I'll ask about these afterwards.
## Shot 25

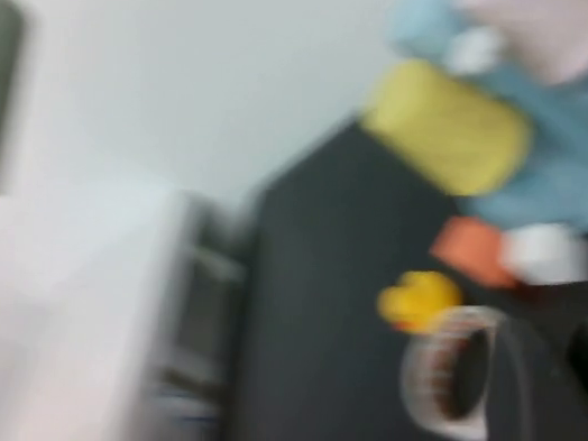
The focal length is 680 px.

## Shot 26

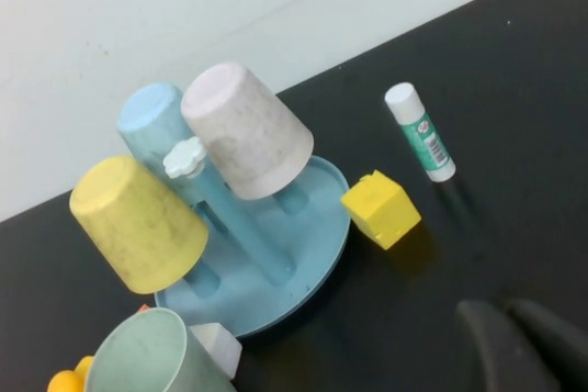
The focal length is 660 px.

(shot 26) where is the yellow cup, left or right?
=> left
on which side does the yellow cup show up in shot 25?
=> right
